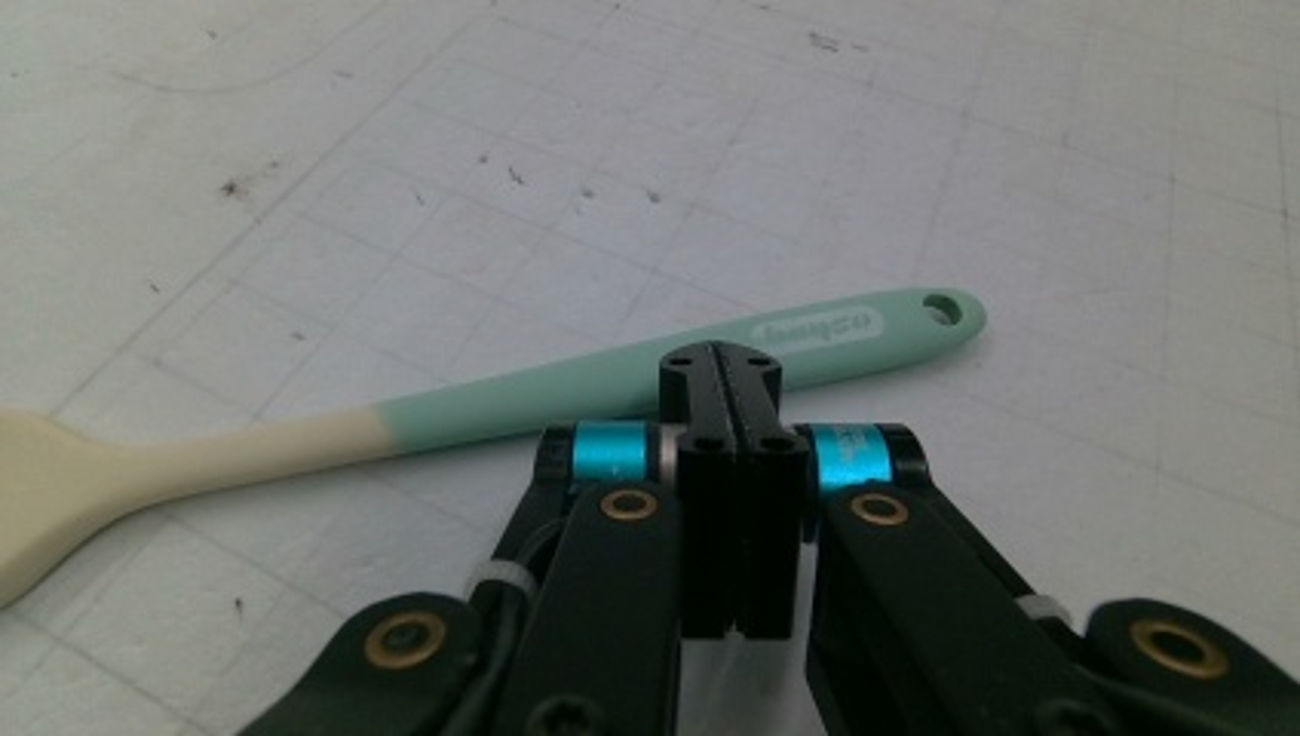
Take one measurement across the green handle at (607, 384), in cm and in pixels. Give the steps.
Real span ≈ 10.8 cm
Opposite edges: (391, 428), (983, 310)
Apparent span = √((983 − 391)² + (428 − 310)²) = 604 px
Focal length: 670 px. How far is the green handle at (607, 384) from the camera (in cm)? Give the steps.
Distance = focal length × real span / apparent span = 670 × 10.8 / 604 = 12.0 cm
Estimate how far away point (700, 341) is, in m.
0.102
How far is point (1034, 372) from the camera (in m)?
0.125
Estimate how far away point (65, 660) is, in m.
0.092
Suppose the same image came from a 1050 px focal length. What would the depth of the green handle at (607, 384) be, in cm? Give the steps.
Distance = focal length × real span / apparent span = 1050 × 10.8 / 604 = 18.8 cm
